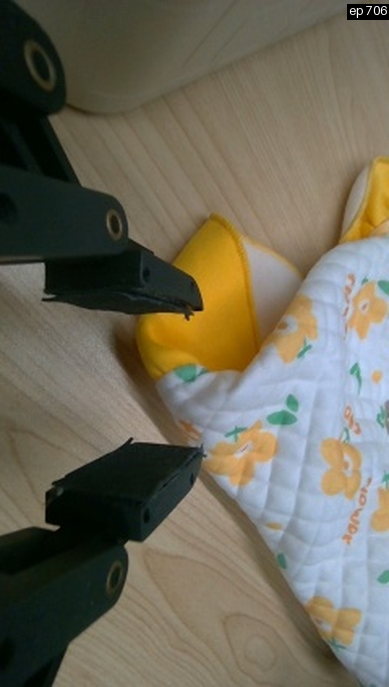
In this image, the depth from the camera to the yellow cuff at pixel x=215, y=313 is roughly 0.12 metres.
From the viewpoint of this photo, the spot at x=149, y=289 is 0.07 metres away.
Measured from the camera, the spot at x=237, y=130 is 0.15 metres away.
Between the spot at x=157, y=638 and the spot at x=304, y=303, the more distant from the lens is the spot at x=157, y=638.
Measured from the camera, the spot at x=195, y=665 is 0.15 metres away.
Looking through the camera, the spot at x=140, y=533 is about 0.07 metres away.
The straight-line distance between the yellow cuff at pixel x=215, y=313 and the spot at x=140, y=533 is 0.07 metres.
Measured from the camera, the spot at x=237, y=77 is 0.15 metres away.
